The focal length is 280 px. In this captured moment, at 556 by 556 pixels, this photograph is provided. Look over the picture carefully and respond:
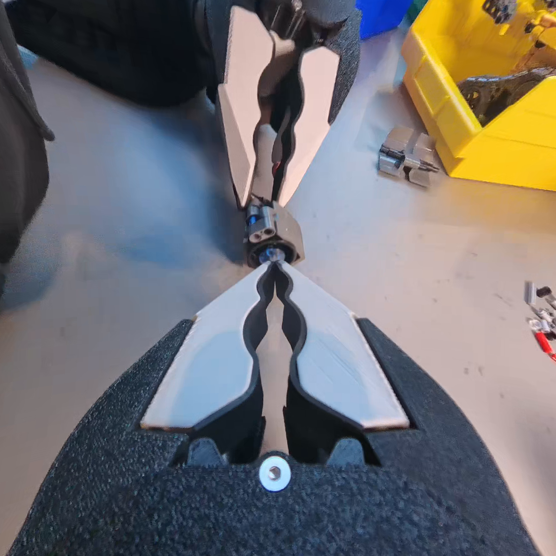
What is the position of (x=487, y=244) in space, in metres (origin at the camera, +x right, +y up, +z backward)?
(0.198, 0.030, -0.266)

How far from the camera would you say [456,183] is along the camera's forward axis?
305 mm

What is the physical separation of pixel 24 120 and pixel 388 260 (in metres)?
0.256

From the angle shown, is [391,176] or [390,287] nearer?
[390,287]

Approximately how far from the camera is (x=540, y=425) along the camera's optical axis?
183 mm

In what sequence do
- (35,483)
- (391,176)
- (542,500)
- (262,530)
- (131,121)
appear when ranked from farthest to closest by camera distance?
(391,176)
(131,121)
(542,500)
(35,483)
(262,530)

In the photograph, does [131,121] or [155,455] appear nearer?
[155,455]

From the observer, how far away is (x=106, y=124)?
0.238m

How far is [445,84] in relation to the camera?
298 millimetres

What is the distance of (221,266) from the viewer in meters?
0.195

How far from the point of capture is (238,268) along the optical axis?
0.197 m

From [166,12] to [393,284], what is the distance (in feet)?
0.950

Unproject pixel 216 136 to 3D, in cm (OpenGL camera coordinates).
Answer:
(-5.6, 12.6, -26.0)

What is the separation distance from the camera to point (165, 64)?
0.269 m

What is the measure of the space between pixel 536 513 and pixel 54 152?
39.3 cm

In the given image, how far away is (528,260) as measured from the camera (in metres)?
0.267

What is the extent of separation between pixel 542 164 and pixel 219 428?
398 mm

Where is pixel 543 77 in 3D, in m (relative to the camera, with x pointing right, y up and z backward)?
(0.253, 0.190, -0.278)

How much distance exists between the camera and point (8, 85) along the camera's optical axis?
0.506ft

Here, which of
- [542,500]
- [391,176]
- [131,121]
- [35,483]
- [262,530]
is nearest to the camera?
[262,530]

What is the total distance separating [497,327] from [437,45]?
14.25 inches

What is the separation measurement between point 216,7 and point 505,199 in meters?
0.325

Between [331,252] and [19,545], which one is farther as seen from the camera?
[331,252]
